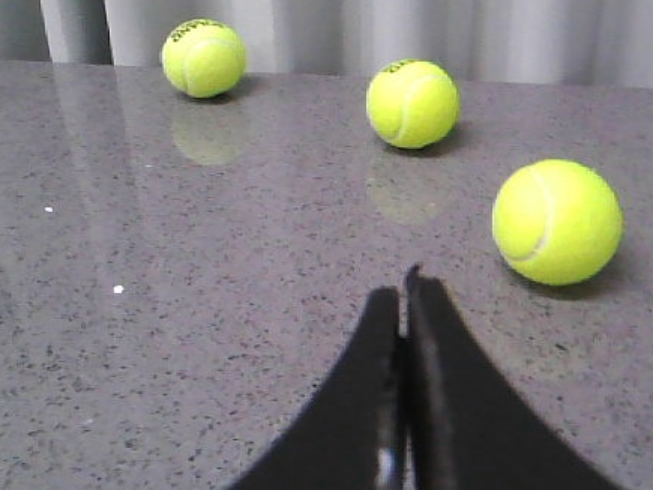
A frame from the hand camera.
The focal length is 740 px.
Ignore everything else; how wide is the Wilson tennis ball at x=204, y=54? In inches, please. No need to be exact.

3

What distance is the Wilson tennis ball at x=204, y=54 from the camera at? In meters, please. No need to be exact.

0.61

